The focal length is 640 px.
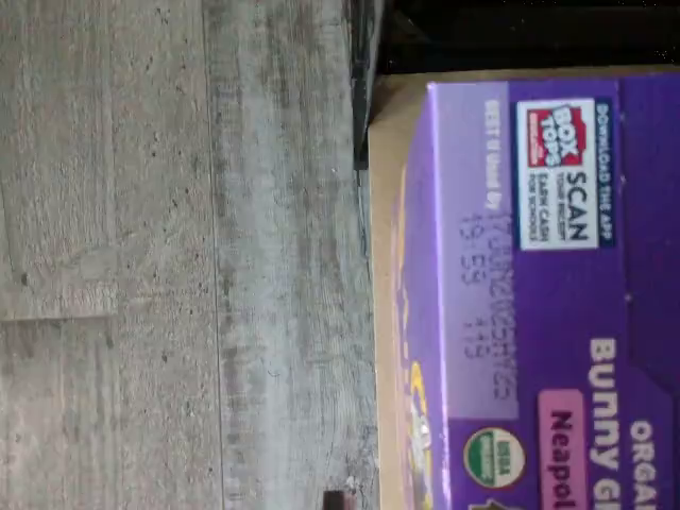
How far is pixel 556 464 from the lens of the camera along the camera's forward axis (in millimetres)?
105

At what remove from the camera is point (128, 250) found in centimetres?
37.6

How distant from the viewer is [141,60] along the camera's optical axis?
14.98 inches

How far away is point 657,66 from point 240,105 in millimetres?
224

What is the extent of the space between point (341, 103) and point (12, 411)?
0.860 ft

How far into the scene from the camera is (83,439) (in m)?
0.371

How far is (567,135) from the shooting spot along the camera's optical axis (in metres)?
0.106

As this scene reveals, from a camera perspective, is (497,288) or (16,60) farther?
(16,60)

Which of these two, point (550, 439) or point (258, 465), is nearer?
point (550, 439)

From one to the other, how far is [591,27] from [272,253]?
0.207 meters

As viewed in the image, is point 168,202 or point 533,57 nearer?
point 533,57

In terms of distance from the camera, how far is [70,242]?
375mm

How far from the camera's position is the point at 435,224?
0.111 meters

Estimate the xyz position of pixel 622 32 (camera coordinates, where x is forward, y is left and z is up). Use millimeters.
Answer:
(258, -109, 94)

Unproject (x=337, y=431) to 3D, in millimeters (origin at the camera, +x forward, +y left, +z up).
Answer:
(375, 7, -97)

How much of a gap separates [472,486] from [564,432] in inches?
0.69

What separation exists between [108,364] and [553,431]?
32.0 centimetres

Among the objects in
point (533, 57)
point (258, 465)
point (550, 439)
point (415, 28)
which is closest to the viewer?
point (550, 439)

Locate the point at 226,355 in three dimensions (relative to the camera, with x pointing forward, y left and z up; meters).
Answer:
(0.375, 0.072, -0.052)

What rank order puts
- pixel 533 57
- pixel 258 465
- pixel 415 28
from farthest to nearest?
1. pixel 258 465
2. pixel 533 57
3. pixel 415 28

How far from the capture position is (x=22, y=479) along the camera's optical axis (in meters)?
0.369

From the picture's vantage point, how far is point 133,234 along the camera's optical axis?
376 millimetres

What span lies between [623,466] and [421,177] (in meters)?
0.064
